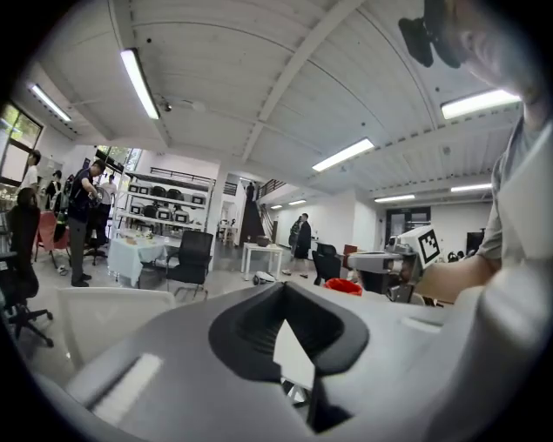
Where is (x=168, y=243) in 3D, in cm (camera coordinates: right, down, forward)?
(-199.1, 41.8, 200.9)

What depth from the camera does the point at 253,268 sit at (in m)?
3.509

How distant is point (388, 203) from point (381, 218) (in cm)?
69.7

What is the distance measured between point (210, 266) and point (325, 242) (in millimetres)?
3687

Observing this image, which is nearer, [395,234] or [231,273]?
[231,273]

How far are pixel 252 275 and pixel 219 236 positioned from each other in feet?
10.246

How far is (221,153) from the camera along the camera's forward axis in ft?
9.534

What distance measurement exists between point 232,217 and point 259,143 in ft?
12.407

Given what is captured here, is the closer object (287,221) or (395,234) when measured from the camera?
(395,234)

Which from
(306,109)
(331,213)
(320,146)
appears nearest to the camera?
(306,109)

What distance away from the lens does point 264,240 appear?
9.495ft

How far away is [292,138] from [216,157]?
190.4 centimetres

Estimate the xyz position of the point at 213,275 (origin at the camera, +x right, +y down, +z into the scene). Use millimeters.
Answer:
(-1380, 1200, 2609)

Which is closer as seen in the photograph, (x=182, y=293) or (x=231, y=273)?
(x=182, y=293)

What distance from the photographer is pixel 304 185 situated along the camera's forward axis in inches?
153.54

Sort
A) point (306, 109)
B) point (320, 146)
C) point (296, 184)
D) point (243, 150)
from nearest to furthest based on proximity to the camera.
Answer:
point (306, 109)
point (320, 146)
point (243, 150)
point (296, 184)

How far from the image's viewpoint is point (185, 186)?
2486 millimetres

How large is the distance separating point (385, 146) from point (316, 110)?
144.6cm

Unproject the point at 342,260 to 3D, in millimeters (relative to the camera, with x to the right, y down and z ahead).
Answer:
(1948, 1185, 3515)

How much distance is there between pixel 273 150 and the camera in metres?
2.684

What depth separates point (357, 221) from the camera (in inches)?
142.80

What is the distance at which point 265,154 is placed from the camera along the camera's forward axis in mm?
2863

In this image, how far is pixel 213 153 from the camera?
2836 mm
